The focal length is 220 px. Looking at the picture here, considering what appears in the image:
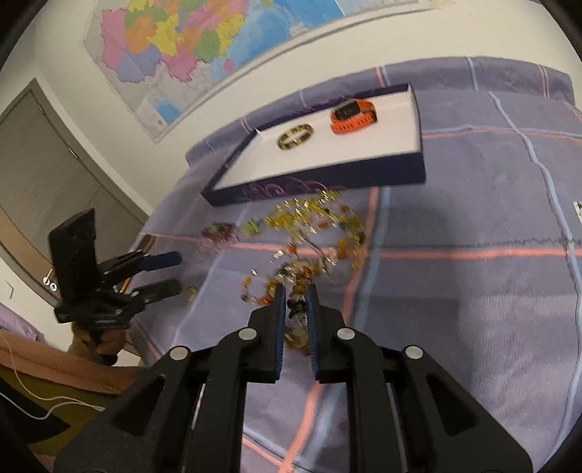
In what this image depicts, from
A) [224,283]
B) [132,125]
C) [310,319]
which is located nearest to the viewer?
[310,319]

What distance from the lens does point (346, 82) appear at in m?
0.333

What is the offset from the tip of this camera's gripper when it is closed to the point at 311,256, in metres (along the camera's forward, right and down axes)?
(0.052, 0.014, -0.019)

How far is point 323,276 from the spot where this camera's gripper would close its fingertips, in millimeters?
41

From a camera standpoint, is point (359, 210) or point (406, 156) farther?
point (359, 210)

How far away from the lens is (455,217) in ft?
0.426

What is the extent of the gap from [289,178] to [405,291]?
0.152 meters

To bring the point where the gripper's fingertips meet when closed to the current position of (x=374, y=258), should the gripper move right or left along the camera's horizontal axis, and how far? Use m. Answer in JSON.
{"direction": "right", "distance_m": 0.056}

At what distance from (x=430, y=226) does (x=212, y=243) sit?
0.236 meters

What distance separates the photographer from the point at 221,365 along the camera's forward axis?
60 mm

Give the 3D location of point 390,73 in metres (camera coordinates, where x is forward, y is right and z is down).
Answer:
(0.280, 0.167, -0.274)

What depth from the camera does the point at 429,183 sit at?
0.524 feet

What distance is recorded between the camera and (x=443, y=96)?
22.0 centimetres

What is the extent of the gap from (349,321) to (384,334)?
0.025m

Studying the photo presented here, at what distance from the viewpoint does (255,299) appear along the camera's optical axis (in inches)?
7.17

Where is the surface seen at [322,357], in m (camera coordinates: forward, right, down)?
(0.070, 0.010, 0.043)

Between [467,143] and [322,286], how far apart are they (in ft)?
0.649

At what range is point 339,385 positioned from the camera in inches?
4.17

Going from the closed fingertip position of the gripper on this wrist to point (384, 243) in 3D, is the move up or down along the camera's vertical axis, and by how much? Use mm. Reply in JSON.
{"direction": "up", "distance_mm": 30}

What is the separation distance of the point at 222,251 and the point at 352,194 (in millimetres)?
159

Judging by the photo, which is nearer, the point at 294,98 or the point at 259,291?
the point at 259,291

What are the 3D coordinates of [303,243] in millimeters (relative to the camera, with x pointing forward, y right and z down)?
(194, 9, 8)

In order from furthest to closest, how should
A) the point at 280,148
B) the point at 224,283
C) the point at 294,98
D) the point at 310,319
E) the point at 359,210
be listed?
1. the point at 294,98
2. the point at 280,148
3. the point at 224,283
4. the point at 359,210
5. the point at 310,319

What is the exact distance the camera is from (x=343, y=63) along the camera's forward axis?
0.318 metres

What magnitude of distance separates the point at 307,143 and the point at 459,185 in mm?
221

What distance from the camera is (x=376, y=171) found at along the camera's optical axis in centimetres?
17.2

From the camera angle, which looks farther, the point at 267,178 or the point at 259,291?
the point at 267,178
